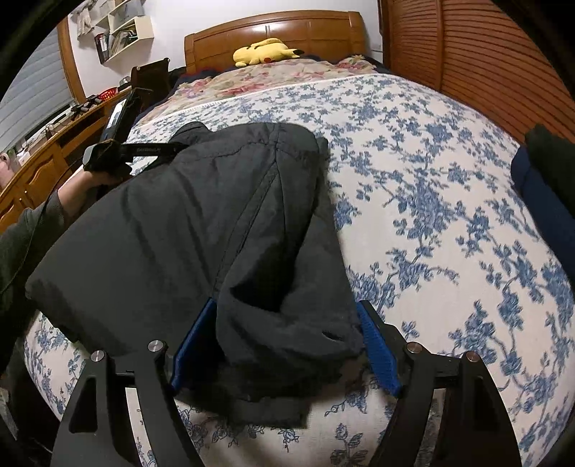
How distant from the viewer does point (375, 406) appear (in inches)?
4.63

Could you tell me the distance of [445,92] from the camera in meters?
0.454

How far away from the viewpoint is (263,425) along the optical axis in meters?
0.116

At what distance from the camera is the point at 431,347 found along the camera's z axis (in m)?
0.131

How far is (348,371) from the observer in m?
0.138

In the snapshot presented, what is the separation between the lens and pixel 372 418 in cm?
11.2

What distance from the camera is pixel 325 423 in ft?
0.380

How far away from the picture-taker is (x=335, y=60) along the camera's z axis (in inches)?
48.04

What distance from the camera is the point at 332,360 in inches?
3.85
